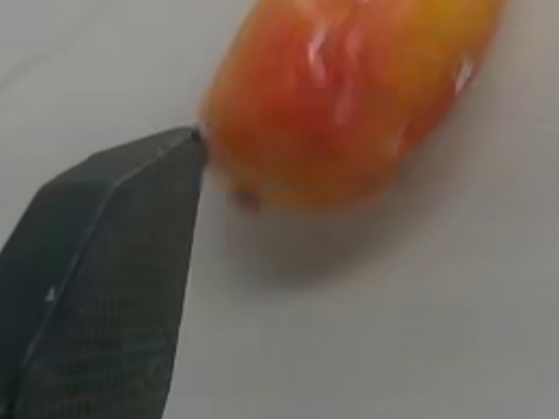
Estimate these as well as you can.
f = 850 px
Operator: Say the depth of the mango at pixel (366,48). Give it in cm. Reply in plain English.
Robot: Approximately 17.8 centimetres.
